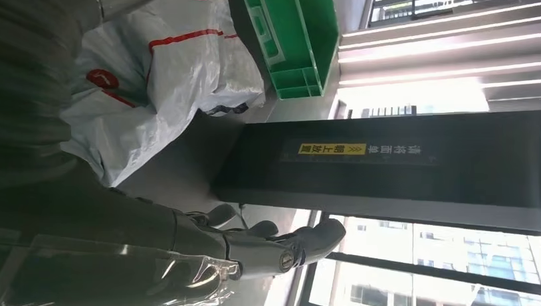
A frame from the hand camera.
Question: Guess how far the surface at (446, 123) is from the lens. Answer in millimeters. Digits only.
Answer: 356

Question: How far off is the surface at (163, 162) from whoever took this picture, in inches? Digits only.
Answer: 12.2

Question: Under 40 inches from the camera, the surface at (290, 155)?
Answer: Yes.

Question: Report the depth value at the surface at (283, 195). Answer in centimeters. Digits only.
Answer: 34.9

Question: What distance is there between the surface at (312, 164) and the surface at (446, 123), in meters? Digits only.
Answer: 0.174

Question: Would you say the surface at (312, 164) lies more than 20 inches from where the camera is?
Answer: No.

